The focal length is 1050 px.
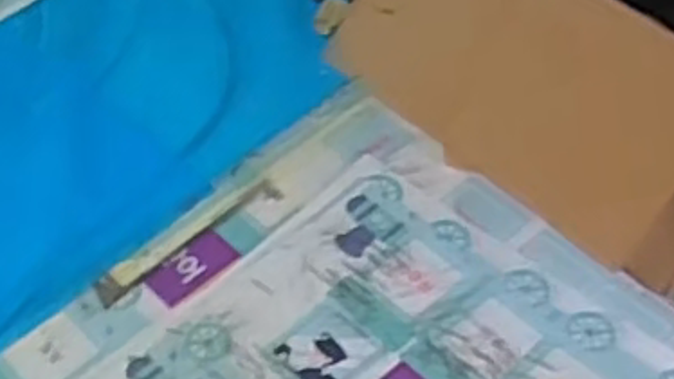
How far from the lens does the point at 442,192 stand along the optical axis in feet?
3.396

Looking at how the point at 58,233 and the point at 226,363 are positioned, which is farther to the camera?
the point at 58,233

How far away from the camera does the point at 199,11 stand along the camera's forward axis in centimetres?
123.8

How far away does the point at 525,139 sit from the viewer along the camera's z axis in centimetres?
87.9

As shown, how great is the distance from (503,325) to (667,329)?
0.137 m

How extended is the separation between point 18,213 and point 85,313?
0.148 m

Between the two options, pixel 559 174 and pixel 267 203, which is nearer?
pixel 559 174

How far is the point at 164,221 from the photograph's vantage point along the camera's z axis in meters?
1.016

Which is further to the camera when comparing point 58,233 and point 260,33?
point 260,33

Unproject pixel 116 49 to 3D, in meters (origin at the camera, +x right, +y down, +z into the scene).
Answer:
(-0.253, -0.160, 1.189)

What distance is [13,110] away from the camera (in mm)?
1129

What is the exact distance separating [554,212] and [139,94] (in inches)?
19.07

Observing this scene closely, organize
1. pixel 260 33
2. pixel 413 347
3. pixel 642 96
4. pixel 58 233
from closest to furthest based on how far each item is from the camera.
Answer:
pixel 642 96, pixel 413 347, pixel 58 233, pixel 260 33

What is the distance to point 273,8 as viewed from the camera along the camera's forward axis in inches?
48.69

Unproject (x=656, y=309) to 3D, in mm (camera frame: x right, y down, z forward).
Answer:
(275, 104, 939)

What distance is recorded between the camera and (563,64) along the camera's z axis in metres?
0.853

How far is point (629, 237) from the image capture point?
2.747ft

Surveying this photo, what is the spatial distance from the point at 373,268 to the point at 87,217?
0.943ft

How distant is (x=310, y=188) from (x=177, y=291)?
17.1 centimetres

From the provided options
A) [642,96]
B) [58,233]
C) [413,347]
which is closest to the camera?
[642,96]

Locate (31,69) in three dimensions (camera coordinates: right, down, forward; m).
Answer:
(-0.347, -0.136, 1.170)

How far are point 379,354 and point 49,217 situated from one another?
35.8 centimetres

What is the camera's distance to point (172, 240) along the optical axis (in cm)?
99.4
